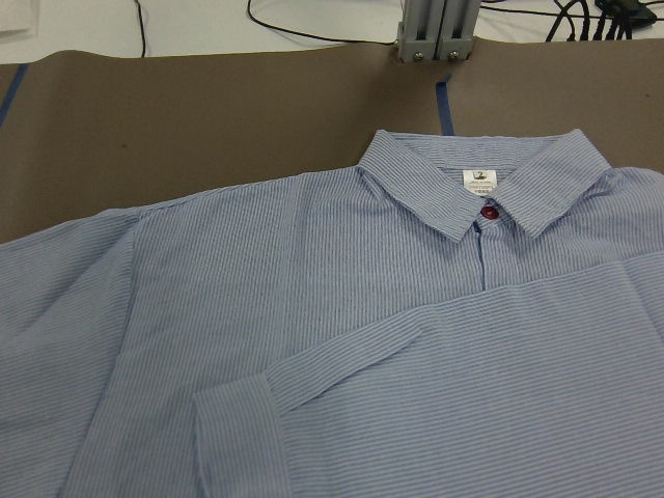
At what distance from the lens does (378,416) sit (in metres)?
0.286

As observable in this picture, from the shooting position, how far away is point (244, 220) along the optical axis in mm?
369

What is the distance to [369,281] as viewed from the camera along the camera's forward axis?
33.9cm

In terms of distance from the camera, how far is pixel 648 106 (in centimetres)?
42.4

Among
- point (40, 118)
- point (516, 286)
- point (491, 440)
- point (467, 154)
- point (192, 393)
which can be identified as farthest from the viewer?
point (40, 118)

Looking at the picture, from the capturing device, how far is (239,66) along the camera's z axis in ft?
1.510

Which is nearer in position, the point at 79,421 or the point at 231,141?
the point at 79,421

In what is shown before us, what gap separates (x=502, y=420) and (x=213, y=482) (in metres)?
0.171

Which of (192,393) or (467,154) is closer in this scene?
(192,393)

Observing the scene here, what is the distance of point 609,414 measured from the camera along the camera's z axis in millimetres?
288

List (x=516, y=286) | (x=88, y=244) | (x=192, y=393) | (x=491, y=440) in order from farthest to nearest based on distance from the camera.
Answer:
(x=88, y=244) > (x=516, y=286) > (x=192, y=393) > (x=491, y=440)

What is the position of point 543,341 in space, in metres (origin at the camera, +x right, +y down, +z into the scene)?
(0.137, 0.062, 0.313)

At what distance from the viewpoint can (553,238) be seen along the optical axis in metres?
0.356

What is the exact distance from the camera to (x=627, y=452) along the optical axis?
27.6 centimetres

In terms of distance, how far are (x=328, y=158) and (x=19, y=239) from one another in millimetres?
245

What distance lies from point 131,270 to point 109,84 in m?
0.209

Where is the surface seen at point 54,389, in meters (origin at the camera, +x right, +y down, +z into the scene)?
(-0.177, 0.090, 0.303)

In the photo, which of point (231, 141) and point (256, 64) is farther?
point (256, 64)

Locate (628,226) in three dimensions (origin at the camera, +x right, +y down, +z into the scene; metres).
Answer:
(0.221, -0.016, 0.359)

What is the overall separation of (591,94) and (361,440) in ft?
1.199

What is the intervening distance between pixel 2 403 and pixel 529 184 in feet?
1.301

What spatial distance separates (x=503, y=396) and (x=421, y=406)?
0.166 feet

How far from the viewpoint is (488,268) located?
342mm
